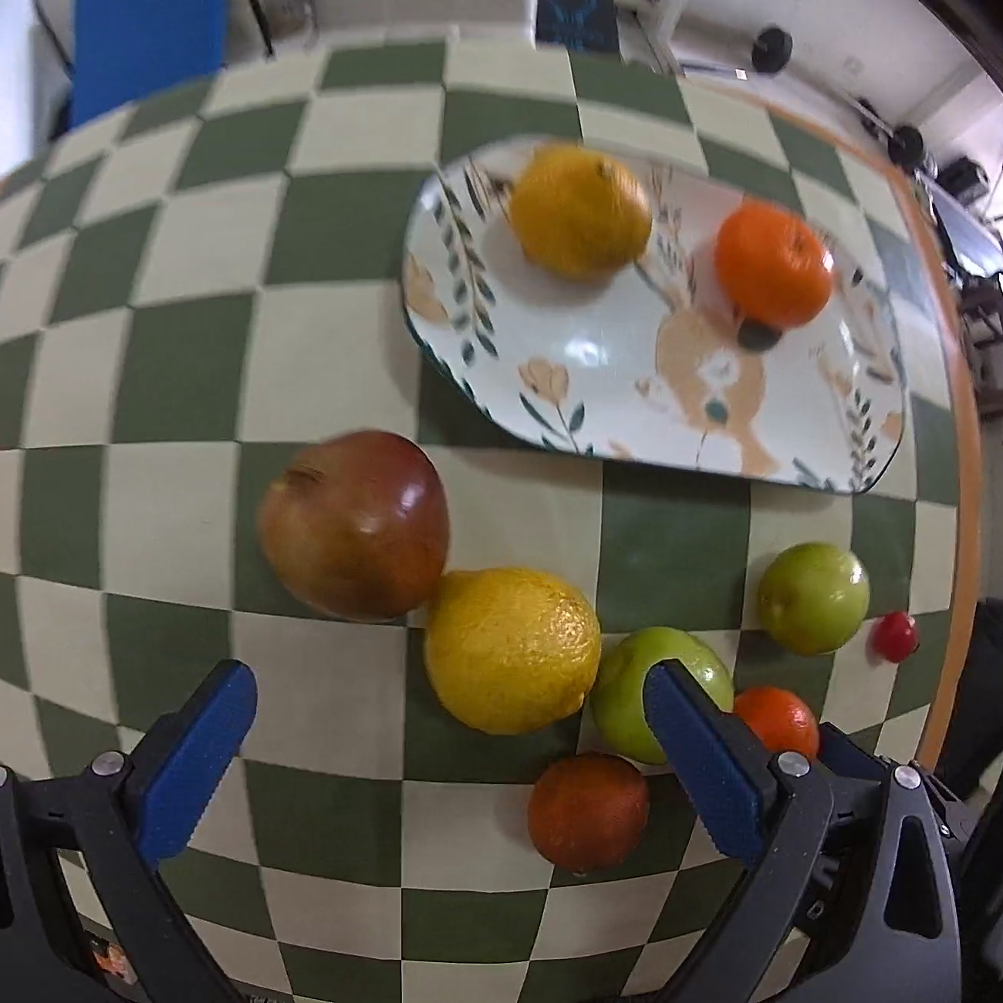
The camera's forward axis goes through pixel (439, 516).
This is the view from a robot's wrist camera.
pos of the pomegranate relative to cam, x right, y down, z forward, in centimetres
(-2.6, 0.0, 13.6)
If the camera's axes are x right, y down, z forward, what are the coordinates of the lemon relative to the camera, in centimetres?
(2.0, 3.8, 13.9)
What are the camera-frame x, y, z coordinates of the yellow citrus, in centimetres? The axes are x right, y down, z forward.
(4.8, -11.4, 14.0)
